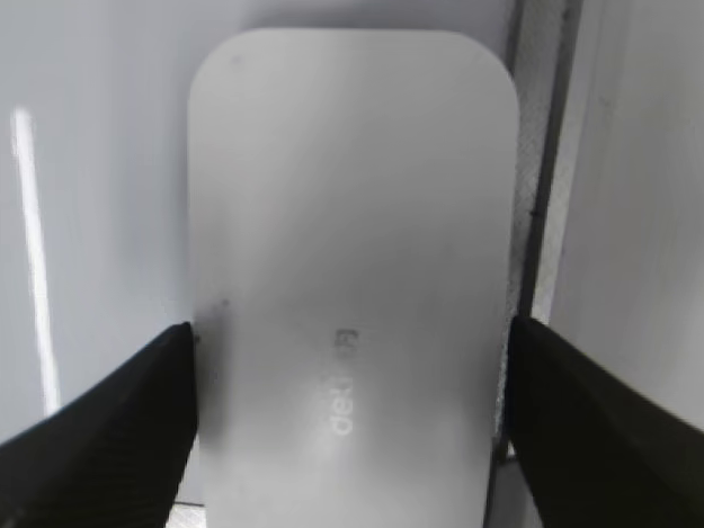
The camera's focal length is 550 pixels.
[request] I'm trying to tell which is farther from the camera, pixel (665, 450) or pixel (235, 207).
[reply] pixel (235, 207)
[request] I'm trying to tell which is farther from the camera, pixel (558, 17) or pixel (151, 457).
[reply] pixel (558, 17)
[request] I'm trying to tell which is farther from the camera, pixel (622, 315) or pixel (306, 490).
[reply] pixel (622, 315)
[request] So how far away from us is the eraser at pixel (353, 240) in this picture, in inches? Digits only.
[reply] 4
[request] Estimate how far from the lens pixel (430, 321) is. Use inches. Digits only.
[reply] 4
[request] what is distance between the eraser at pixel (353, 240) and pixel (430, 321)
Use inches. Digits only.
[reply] 1
